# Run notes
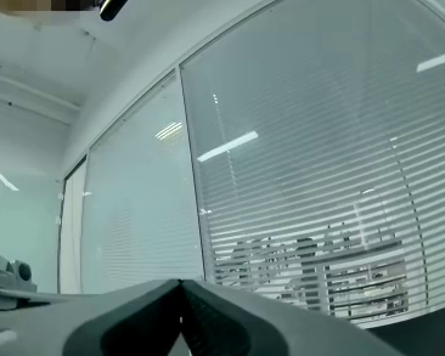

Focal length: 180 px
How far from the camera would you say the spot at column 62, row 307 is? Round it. 5 centimetres
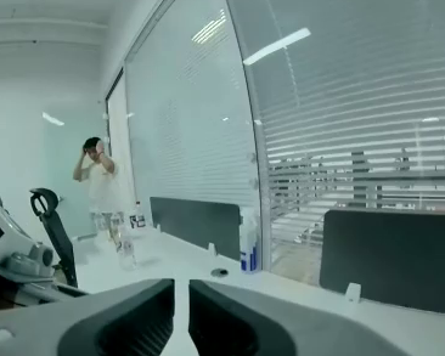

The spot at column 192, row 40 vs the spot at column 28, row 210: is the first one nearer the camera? yep
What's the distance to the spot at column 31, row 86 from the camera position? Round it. 154 centimetres
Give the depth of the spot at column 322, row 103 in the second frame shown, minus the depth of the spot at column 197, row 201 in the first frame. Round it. -23 centimetres
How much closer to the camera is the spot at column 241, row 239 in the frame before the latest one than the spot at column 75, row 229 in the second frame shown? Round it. 128 centimetres
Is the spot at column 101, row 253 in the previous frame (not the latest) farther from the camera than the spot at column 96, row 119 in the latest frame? nope
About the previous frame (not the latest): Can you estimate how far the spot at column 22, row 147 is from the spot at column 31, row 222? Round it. 113 centimetres
